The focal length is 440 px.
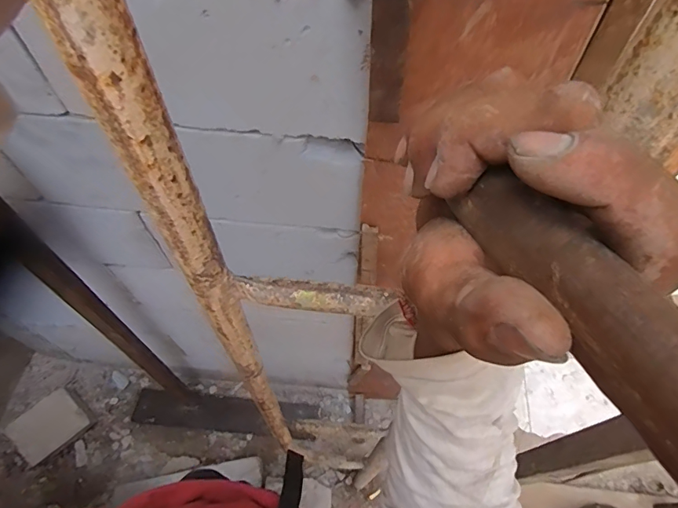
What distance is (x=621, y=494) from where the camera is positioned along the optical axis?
54.59 inches

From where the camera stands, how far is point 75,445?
4.888 feet

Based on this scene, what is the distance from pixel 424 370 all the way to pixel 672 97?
0.533 feet

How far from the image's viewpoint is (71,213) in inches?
32.99

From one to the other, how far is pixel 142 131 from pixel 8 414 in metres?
1.771

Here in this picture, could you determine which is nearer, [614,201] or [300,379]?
[614,201]

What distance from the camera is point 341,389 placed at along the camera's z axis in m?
1.551

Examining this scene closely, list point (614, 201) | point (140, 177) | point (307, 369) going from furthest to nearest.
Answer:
point (307, 369) > point (140, 177) > point (614, 201)

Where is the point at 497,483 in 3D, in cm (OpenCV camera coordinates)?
(10.6, 15.3, 29.3)

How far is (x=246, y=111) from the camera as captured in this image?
1.852 ft

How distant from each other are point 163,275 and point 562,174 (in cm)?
104.6

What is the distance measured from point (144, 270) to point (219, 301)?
2.570 ft

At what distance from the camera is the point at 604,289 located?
0.099 meters

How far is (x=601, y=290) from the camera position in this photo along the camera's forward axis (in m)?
0.099

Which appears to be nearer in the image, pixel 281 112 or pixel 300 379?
pixel 281 112

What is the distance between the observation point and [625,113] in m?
0.146

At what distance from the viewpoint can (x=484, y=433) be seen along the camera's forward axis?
26.6 centimetres

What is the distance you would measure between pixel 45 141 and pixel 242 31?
1.208ft

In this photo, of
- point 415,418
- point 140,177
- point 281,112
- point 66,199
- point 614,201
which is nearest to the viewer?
point 614,201

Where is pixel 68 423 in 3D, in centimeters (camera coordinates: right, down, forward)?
(-88.0, 55.3, 148.5)

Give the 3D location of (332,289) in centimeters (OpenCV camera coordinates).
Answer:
(-0.4, 2.3, 29.0)

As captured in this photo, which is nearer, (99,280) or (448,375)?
(448,375)

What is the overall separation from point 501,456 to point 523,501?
121.9 cm
